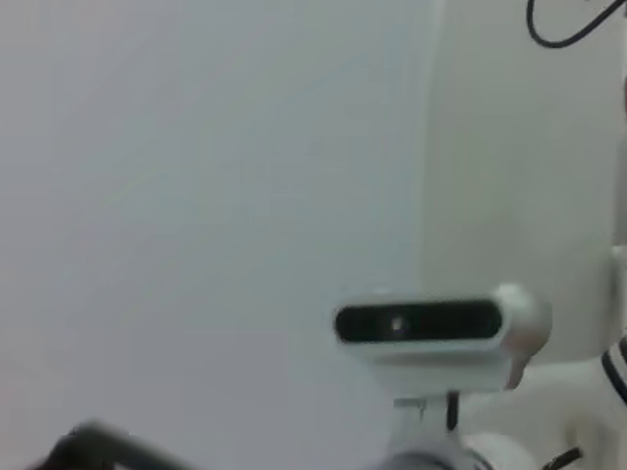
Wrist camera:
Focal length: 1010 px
Please tell me the depth of pixel [563, 138] as seen from the camera. Answer in feet. Just the number.
6.3
Find how much deeper pixel [508, 167] is than pixel [78, 234] in this image. Answer in feet. Just the number.
3.5
Tell me which of pixel [263, 209] and pixel [593, 141] sits nearer to the lens.
pixel [263, 209]
